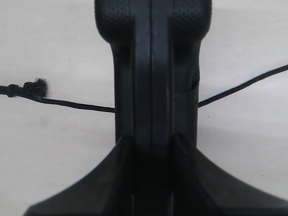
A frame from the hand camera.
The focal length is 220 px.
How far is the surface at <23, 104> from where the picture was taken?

0.350 m

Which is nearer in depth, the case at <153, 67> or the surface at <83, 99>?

the case at <153, 67>

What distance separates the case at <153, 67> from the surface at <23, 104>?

0.309 m

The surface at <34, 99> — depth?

0.343 m

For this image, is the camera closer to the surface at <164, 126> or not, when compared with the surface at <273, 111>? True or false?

true

